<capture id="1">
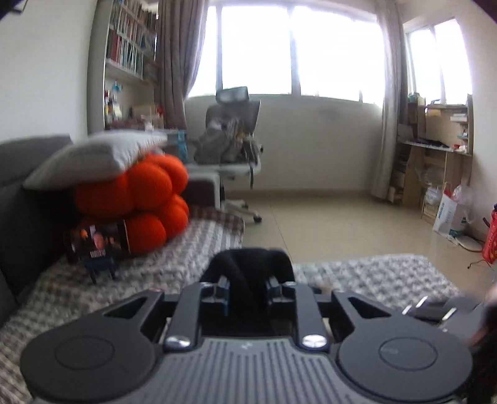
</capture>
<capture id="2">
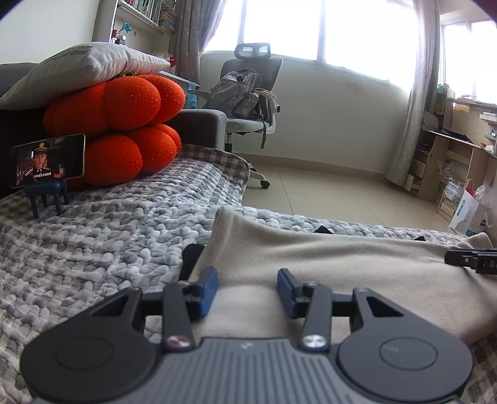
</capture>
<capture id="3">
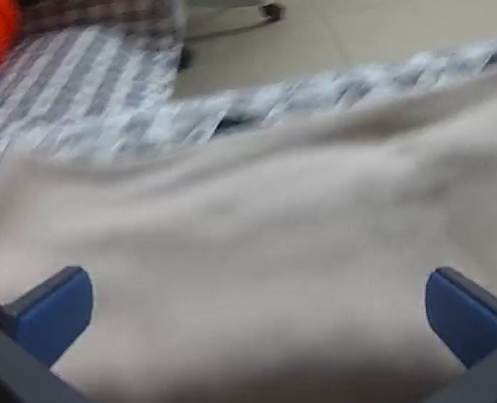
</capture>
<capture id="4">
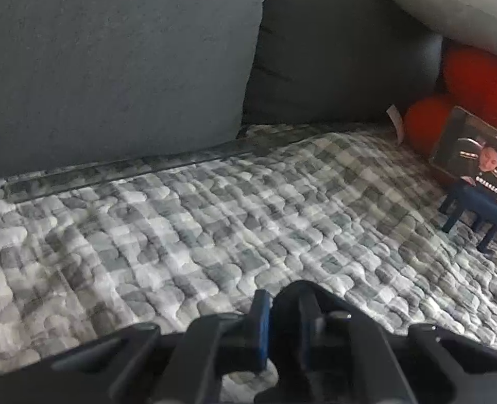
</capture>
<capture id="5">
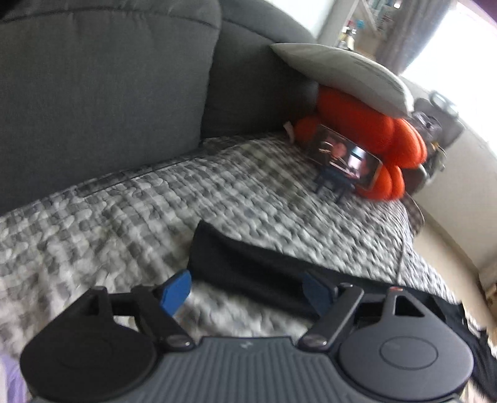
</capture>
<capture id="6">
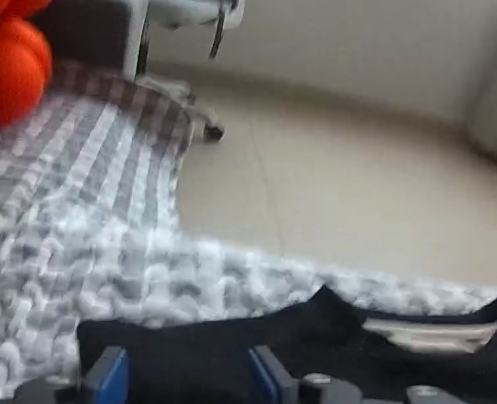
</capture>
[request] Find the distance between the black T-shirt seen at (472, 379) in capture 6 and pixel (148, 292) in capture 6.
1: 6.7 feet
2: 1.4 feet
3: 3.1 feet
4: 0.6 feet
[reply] 4
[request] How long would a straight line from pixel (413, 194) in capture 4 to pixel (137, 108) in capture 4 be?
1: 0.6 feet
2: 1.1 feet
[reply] 2
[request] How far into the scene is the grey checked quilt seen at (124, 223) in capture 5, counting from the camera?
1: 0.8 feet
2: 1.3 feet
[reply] 1
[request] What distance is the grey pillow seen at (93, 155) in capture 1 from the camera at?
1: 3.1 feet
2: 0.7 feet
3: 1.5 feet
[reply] 3
